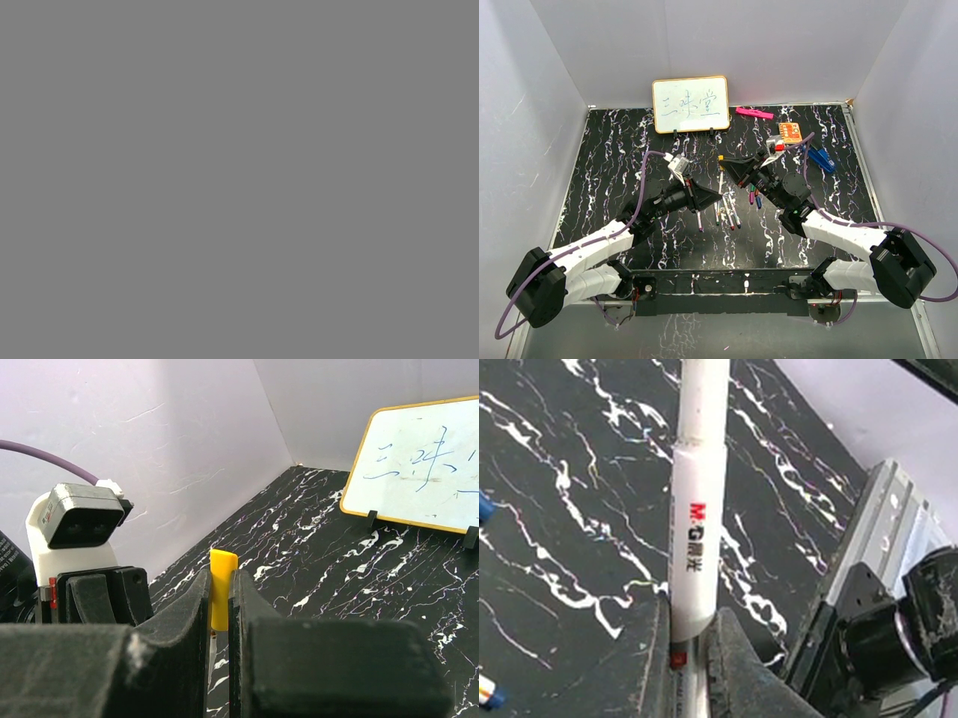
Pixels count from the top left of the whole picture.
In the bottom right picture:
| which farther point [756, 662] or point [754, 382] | point [754, 382] |
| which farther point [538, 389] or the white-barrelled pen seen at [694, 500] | point [538, 389] |
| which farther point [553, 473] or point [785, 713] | point [553, 473] |
